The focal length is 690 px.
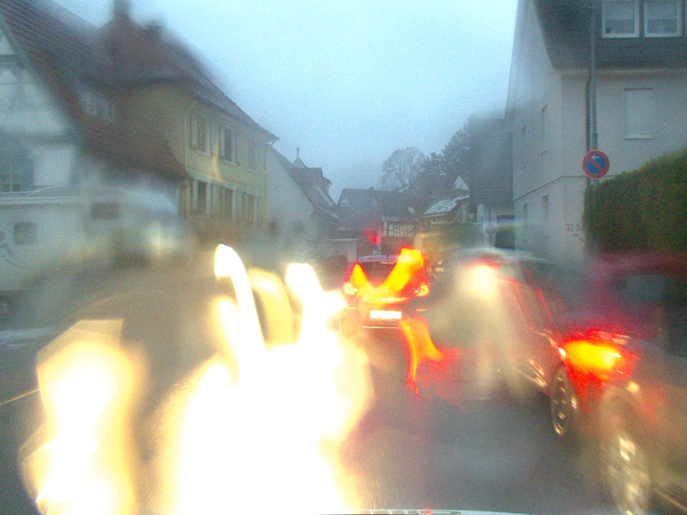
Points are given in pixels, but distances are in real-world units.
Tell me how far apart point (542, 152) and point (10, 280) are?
1597cm

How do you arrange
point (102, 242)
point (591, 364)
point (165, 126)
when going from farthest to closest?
point (165, 126) > point (102, 242) > point (591, 364)

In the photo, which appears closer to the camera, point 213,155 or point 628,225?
point 628,225

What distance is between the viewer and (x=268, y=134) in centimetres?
3764

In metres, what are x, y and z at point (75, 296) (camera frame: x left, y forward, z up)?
(6.10, 16.07, -0.84)

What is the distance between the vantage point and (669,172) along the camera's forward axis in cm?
1054

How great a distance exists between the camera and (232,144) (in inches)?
1369

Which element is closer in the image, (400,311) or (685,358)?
(685,358)

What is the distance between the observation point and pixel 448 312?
11.4 m

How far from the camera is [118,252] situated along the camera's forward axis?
53.0 ft

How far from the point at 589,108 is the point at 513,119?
8033 mm

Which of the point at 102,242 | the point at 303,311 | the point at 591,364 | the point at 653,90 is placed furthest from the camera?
the point at 653,90

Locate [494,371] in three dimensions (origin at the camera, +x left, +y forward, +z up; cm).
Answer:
(-196, 895, -142)

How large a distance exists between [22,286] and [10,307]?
61 cm

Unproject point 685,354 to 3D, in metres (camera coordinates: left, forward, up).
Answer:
(-1.53, 3.05, -0.42)

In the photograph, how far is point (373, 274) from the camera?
38.4ft

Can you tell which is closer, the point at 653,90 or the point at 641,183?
the point at 641,183

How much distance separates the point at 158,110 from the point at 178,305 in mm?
15296

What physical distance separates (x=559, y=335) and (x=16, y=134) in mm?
20910

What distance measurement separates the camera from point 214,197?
105 feet

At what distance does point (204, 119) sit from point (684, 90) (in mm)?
20172

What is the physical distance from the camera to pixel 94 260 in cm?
1619

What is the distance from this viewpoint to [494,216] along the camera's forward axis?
38126 mm
